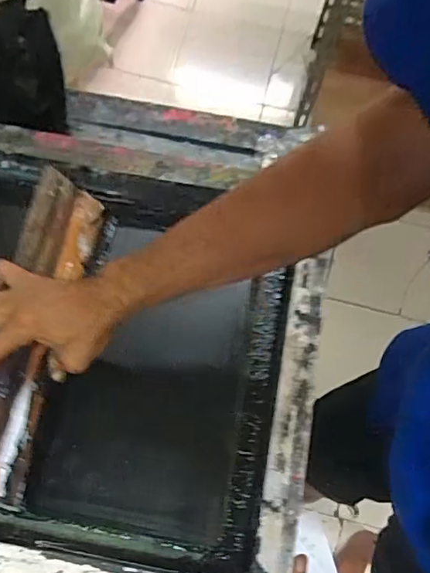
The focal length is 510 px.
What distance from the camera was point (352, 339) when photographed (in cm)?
152.6

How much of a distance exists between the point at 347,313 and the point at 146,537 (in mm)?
1174

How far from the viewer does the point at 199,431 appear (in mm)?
509

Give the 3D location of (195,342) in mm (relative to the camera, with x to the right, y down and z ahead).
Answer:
(-23, 67, 556)

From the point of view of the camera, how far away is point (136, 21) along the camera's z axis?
5.908ft

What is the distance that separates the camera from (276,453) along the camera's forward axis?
463 mm

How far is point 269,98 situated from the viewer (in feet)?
6.368

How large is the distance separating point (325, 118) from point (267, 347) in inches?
48.22

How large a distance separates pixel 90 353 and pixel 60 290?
61mm

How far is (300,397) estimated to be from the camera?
1.625ft

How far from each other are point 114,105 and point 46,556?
1.716 ft

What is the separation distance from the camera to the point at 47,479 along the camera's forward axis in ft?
1.480

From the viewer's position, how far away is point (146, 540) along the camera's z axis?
43.5cm

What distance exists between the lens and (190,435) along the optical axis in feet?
1.663

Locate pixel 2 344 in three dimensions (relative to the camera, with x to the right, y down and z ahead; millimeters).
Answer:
(-186, 52, 425)

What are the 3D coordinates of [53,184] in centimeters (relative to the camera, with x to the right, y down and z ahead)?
(-16.7, -9.2, 54.8)
